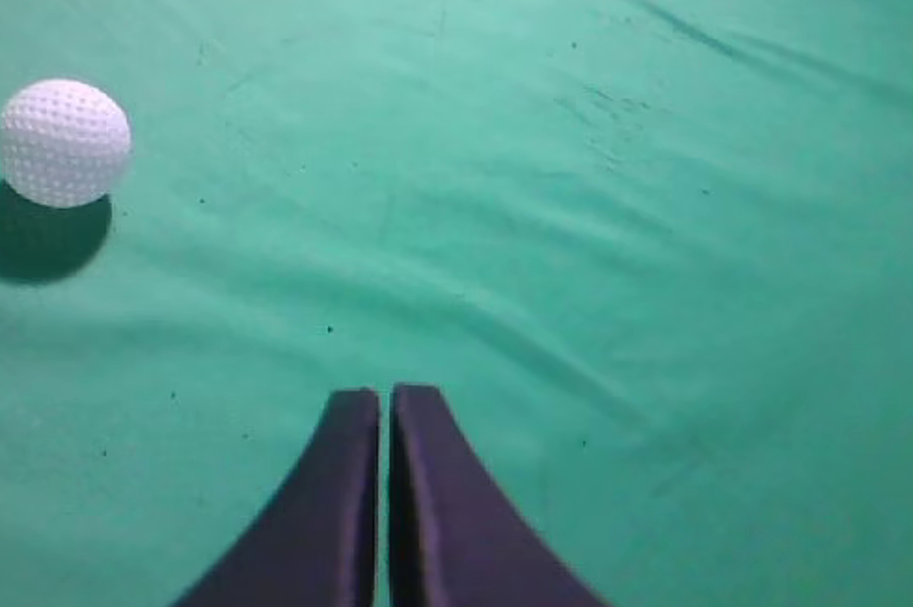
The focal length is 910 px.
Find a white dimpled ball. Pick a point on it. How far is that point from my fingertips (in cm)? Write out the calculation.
Where the fingertips would meet: at (392, 458), depth: about 12.0 cm
White dimpled ball: at (62, 131), depth: about 27.2 cm
Ahead = object depth - fingertip depth = 27.2 - 12.0 = 15.2 cm
Right of the fingertips: about -9.5 cm
Down from the fingertips: about -5.7 cm
Straight-line distance = sqrt(ahead^2 + right^2 + down^2) = sqrt(15.2^2 + (-9.5)^2 + (-5.7)^2) = 18.8 cm
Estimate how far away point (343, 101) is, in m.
0.365
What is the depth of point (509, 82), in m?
0.398
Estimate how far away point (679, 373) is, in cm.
31.8
